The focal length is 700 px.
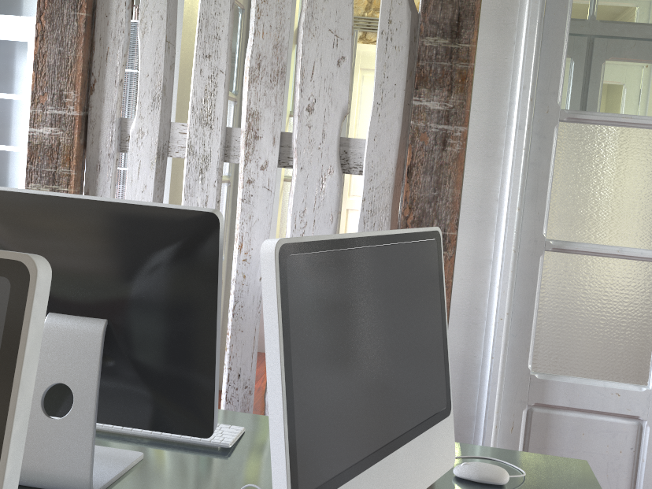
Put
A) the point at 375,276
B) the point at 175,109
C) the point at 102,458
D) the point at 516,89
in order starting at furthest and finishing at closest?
the point at 175,109, the point at 516,89, the point at 102,458, the point at 375,276

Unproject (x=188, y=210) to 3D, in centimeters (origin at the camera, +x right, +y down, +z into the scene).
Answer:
(-23, -6, 115)

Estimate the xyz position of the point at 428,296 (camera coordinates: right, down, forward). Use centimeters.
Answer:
(17, 9, 118)

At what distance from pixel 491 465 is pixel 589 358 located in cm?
102

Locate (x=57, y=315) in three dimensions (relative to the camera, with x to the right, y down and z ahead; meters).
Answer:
(-0.46, 0.12, 1.22)

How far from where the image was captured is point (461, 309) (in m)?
2.21

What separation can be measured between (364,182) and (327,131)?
205mm

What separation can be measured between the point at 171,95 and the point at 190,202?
0.37 meters

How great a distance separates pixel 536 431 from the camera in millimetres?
2274

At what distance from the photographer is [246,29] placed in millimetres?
3676

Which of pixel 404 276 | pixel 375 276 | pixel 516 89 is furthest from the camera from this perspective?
pixel 516 89

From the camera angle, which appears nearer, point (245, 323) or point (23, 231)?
point (23, 231)

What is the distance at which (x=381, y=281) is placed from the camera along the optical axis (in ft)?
3.42

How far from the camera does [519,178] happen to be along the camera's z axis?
6.94 feet

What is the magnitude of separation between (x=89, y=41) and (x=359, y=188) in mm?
3585

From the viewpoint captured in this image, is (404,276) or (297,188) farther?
(297,188)

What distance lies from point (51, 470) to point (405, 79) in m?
1.54

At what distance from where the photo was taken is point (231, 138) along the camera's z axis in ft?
7.63

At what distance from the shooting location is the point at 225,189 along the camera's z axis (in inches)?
145

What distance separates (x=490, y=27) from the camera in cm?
210

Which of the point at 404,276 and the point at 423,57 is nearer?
the point at 404,276

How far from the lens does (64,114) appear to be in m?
2.34

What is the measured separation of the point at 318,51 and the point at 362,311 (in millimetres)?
1436
